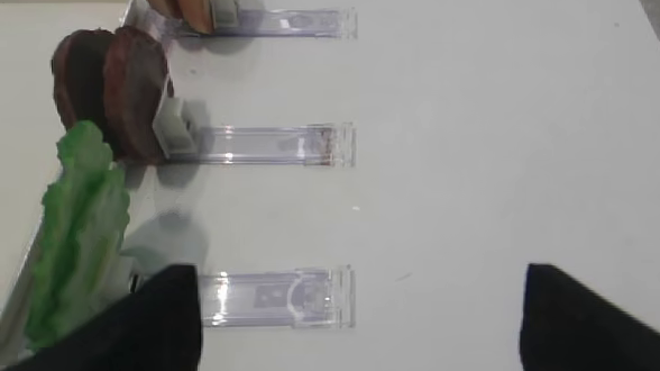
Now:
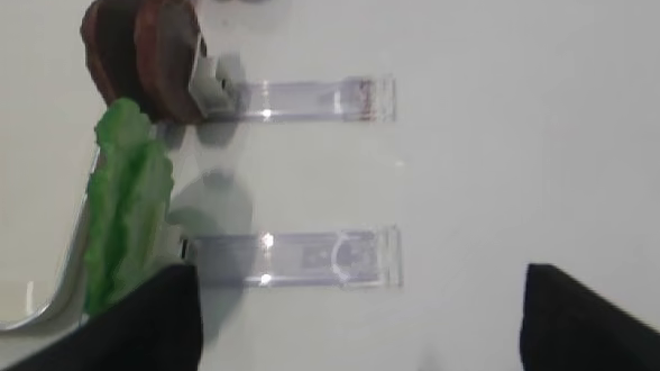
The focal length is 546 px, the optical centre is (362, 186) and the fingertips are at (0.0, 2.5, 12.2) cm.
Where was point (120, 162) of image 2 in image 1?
[78, 179]
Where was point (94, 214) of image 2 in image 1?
[49, 225]
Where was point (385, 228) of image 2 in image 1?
[340, 268]
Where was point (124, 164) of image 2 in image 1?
[82, 183]
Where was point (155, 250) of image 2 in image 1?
[104, 279]
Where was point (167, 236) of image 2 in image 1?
[118, 268]
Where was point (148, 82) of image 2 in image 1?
[114, 114]
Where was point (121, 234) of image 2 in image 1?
[73, 251]
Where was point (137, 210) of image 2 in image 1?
[91, 231]
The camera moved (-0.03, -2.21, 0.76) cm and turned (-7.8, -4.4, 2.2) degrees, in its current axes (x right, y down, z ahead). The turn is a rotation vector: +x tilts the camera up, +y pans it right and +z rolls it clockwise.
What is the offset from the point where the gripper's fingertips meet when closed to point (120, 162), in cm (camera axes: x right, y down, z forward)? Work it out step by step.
Match in image 1: (78, 179)
Lens distortion: small
Without the rotation = (78, 179) rotated by (7.8, 4.4, -2.2) degrees = (126, 116)
Shift in y = 116 - 162 = -46 px
Pixels from centre = 116 - 186 = -70 px
Depth = (focal length * move down - pixels from centre * move ahead) / shift = (546 * (-2.21) - (-70) * 0.76) / (-46) = (-1206.66 - (-53.2)) / (-46) = -1153.46 / (-46) = 25.1 cm
Right of the camera = (x - centre x) * depth / focal length = (120 - 362) * 25.1 / 546 = -11.1 cm
Down from the camera = (y - centre y) * depth / focal length = (162 - 186) * 25.1 / 546 = -1.1 cm
From the fingertips = (right, down, depth) - fingertips = (-11.1, -1.1, 25.1) - (0.0, 2.5, 12.2) = (-11.1, -3.6, 12.9) cm
Between the fingers? no
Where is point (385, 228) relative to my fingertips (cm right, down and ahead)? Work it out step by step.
Match in image 1: (340, 268)
Lens distortion: small
Without the rotation = (340, 268) rotated by (7.8, 4.4, -2.2) degrees = (384, 193)
Shift in y = 193 - 228 = -35 px
Pixels from centre = 193 - 186 = 7 px
Depth = (focal length * move down - pixels from centre * move ahead) / shift = (546 * (-2.21) - 7 * 0.76) / (-35) = (-1206.66 - 5.32) / (-35) = -1211.98 / (-35) = 34.6 cm
Right of the camera = (x - centre x) * depth / focal length = (385 - 362) * 34.6 / 546 = 1.5 cm
Down from the camera = (y - centre y) * depth / focal length = (228 - 186) * 34.6 / 546 = 2.7 cm
From the fingertips = (right, down, depth) - fingertips = (1.5, 2.7, 34.6) - (0.0, 2.5, 12.2) = (1.5, 0.2, 22.4) cm
Between the fingers? no
